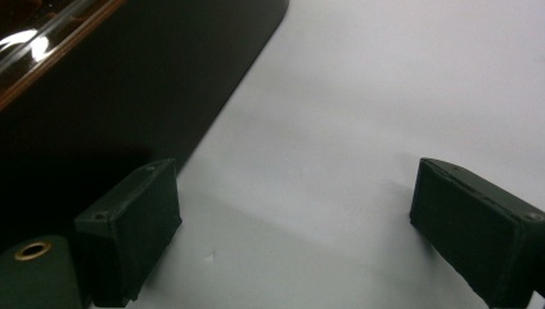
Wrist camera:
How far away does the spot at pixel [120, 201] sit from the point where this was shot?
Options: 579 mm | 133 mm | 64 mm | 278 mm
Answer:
64 mm
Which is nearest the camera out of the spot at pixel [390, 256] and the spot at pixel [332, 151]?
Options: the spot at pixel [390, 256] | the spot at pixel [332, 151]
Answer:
the spot at pixel [390, 256]
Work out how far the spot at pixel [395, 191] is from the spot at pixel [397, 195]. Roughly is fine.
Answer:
2 mm
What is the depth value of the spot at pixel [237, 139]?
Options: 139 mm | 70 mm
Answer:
139 mm
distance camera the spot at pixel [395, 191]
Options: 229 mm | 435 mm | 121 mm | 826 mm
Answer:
121 mm
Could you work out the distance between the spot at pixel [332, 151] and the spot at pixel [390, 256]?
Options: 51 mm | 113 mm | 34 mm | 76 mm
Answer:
51 mm
